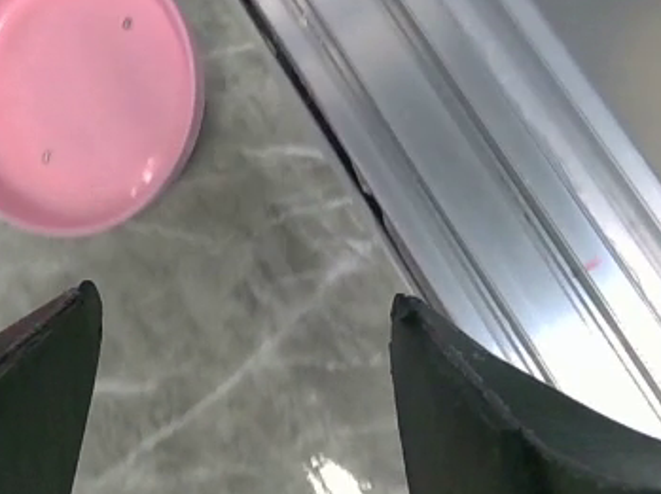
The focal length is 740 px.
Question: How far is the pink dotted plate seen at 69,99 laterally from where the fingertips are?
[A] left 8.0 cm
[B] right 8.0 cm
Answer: [A] left 8.0 cm

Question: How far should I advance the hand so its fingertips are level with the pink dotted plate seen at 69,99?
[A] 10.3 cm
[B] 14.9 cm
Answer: [B] 14.9 cm

